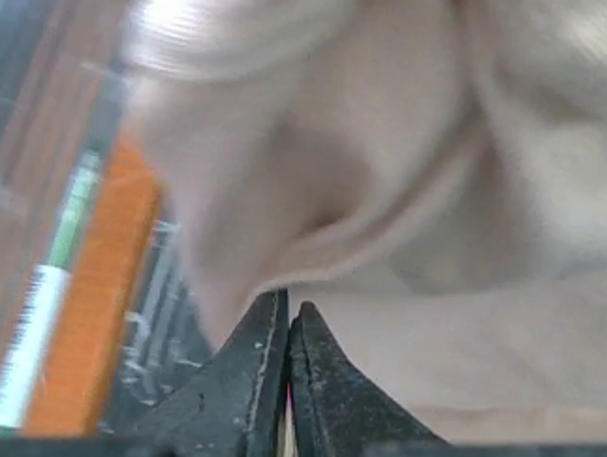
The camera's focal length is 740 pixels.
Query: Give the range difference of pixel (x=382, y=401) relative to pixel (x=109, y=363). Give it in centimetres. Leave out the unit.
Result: -12.8
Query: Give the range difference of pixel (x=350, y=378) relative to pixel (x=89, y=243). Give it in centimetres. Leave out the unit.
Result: -13.0
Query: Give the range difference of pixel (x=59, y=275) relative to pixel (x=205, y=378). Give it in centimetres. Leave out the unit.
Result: 12.8
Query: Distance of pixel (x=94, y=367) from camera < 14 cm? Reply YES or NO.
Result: NO
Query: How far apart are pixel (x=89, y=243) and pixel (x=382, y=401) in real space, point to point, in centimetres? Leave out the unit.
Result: 15.8
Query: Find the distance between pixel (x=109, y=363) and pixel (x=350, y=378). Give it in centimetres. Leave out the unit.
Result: 13.8
